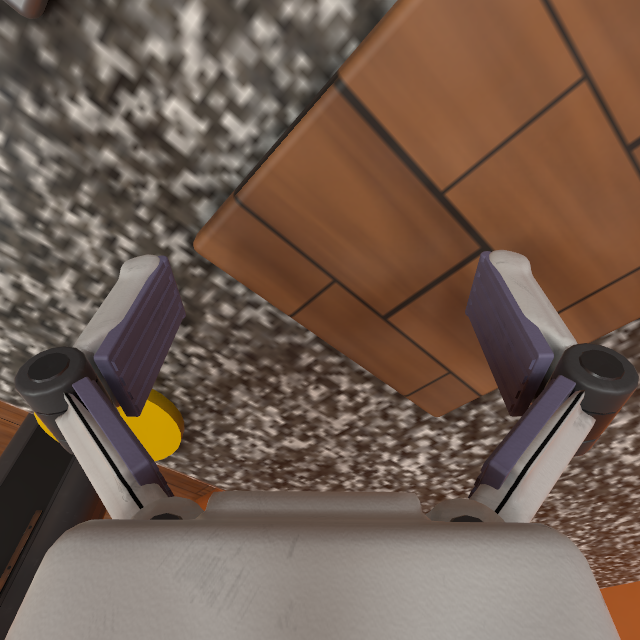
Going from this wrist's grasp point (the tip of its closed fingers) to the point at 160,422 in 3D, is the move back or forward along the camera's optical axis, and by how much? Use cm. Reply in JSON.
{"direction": "forward", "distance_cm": 10.7}

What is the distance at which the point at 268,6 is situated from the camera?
117mm

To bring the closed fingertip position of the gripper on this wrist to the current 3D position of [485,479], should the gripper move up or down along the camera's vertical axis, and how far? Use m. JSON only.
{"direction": "down", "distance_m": 0.042}

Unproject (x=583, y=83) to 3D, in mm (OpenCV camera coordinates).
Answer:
(75, -68, 118)

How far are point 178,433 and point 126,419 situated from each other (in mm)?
31

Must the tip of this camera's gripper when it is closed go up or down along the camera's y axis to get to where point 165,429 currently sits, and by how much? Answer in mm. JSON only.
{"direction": "down", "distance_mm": 78}

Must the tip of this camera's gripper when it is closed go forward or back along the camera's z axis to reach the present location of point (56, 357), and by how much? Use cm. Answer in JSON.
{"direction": "back", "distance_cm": 4.1}

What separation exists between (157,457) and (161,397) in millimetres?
59

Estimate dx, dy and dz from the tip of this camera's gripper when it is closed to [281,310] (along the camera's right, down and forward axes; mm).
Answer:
(-18, 8, 43)

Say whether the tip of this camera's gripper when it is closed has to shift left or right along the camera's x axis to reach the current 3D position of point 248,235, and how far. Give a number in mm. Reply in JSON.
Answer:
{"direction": "left", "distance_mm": 28}

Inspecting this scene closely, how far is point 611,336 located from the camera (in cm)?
20.0

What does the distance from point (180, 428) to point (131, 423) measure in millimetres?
28

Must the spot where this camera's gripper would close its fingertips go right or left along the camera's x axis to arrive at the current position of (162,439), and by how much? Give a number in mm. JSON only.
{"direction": "left", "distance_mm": 99}

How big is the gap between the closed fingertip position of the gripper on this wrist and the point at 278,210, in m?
0.033

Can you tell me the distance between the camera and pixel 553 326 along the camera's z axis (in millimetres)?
99

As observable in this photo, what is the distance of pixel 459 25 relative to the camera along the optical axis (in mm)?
109

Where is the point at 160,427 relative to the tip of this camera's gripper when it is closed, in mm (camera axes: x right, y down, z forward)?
(-96, 76, 111)

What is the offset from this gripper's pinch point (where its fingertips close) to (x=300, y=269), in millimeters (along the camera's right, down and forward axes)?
(-9, -8, 27)

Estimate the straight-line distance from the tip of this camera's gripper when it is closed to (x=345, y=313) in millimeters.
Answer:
44

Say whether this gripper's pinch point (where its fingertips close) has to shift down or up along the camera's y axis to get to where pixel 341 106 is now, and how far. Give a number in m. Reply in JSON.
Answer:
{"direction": "up", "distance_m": 0.051}
